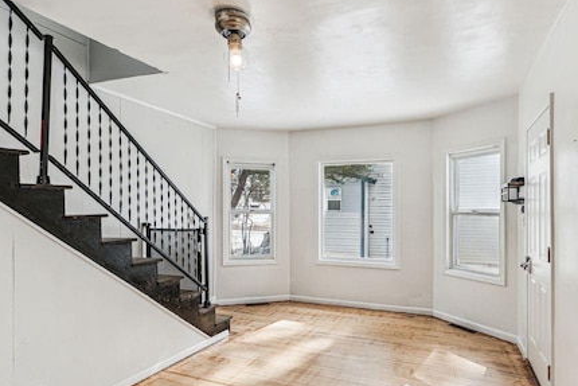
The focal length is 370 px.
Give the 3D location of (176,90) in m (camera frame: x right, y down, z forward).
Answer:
(-1.13, -1.03, 4.03)

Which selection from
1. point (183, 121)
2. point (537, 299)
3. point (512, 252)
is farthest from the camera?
point (183, 121)

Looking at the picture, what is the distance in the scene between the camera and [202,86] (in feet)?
12.6

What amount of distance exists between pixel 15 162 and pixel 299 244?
151 inches

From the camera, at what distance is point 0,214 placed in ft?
7.50

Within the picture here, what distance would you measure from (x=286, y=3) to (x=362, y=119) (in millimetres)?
2803

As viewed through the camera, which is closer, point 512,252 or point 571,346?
point 571,346

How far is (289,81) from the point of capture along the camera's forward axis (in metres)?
3.57

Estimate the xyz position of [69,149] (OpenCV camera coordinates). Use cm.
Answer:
(-214, -40, 391)

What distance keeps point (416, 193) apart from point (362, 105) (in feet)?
4.70

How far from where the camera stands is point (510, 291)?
364 centimetres

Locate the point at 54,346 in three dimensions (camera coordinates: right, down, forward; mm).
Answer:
(-1506, 1003, 2470)

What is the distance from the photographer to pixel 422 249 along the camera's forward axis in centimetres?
477

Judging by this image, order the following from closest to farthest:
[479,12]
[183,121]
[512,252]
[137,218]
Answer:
[479,12]
[512,252]
[137,218]
[183,121]

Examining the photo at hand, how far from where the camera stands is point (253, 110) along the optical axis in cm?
466

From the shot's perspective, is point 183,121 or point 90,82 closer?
point 90,82

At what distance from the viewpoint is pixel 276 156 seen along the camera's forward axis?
5712 mm

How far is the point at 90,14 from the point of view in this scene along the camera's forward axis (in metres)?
2.51

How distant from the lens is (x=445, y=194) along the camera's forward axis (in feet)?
14.8

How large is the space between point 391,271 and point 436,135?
1897mm

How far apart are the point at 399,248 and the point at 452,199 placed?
96 cm

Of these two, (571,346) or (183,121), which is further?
(183,121)

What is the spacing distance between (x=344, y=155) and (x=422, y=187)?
119 cm
